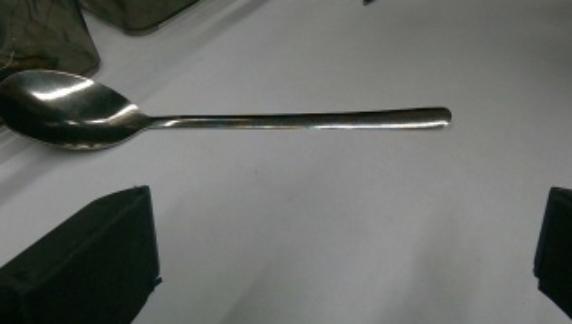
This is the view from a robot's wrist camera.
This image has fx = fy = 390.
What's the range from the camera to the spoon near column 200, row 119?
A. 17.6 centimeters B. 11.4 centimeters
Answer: A
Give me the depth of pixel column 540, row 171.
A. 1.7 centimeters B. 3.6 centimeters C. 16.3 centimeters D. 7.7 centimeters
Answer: C
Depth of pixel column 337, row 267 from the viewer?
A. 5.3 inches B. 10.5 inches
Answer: A
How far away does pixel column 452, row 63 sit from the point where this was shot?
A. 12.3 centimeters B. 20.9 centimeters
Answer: B
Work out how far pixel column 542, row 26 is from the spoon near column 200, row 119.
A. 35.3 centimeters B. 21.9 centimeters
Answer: B
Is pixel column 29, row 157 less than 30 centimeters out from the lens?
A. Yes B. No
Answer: A
